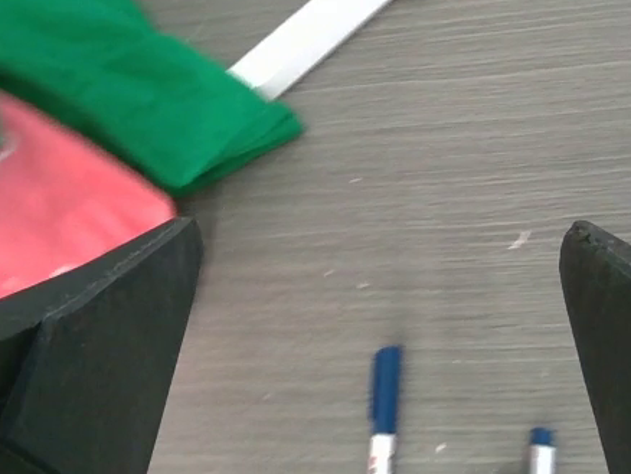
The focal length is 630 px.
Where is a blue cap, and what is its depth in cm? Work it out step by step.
Location: (388, 359)
Endpoints: (382, 432), (388, 347)
Apparent size = sqrt((388 - 382)^2 + (432 - 347)^2) = 85 px
Actual size: about 3.9 cm
Depth = focal length * actual size / apparent size = 630 * 3.9 / 85 = 28.9 cm
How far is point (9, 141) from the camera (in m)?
0.246
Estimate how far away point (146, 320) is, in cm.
11.7
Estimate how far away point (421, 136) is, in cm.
37.3
